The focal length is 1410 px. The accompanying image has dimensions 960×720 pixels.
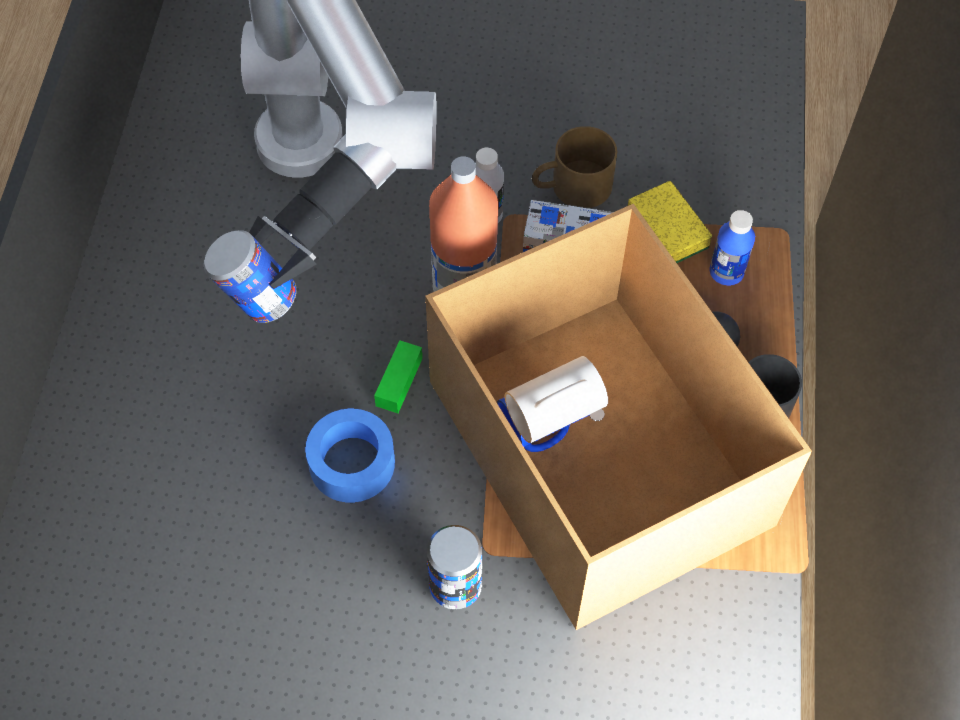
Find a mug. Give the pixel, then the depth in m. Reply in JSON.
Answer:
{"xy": [556, 399], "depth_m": 1.698}

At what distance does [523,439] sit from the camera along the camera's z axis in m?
1.801

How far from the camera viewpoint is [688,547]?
1.710m

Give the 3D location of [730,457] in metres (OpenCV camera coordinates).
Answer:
(0.330, 0.128, 1.858)

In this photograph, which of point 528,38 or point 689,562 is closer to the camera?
point 689,562

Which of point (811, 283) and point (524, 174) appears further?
point (811, 283)

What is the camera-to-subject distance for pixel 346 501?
6.050 ft

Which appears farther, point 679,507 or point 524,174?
point 524,174

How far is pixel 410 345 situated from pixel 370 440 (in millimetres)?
145

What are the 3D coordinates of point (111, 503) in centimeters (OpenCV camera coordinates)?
(-48.2, 18.8, 184.4)

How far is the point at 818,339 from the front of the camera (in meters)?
2.659

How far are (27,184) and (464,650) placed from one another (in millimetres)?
809

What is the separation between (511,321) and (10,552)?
0.715m

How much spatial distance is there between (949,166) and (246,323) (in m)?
0.974

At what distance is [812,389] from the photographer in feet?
8.654

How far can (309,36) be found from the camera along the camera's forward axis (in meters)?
1.777

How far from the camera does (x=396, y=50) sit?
223.4cm

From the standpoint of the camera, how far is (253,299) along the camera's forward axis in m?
1.765
